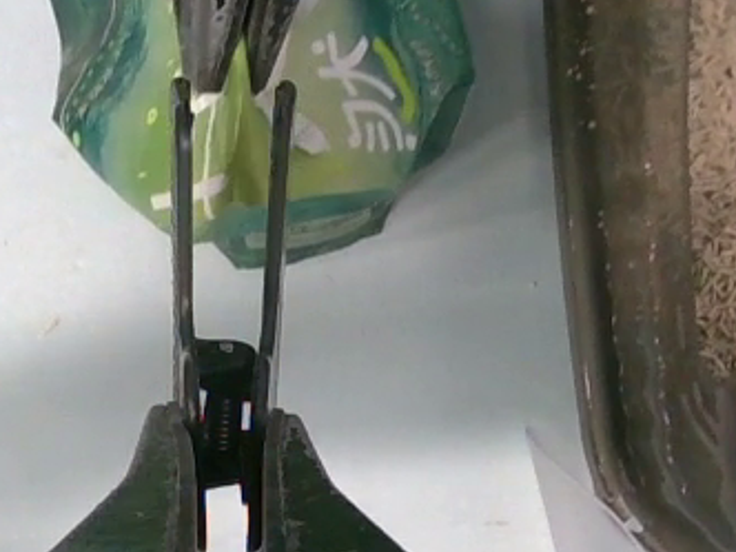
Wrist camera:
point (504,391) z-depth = 353 millimeters
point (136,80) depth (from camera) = 210 millimeters
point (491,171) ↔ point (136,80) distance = 176 millimeters
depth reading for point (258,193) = 197 millimeters
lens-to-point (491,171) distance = 352 millimeters
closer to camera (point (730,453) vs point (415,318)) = point (730,453)
